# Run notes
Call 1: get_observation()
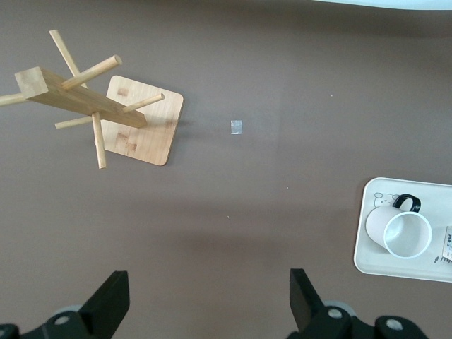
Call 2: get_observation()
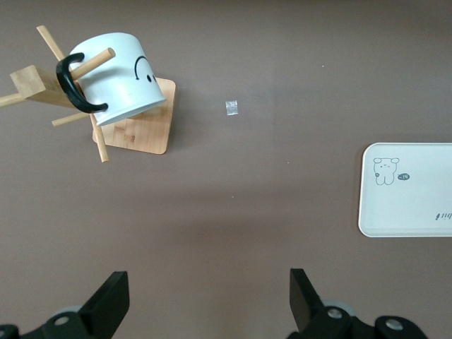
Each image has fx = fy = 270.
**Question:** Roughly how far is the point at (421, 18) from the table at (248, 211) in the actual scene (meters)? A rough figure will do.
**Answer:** 0.56

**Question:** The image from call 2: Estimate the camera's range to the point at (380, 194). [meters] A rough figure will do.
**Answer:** 0.62

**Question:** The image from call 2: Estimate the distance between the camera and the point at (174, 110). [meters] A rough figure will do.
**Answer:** 0.59

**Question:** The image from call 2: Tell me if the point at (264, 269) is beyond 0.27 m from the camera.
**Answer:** Yes

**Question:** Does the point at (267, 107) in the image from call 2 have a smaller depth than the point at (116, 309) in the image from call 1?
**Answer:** No

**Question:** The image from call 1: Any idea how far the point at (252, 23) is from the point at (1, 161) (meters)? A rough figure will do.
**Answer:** 0.63

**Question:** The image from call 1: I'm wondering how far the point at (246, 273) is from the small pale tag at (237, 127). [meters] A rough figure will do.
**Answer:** 0.33

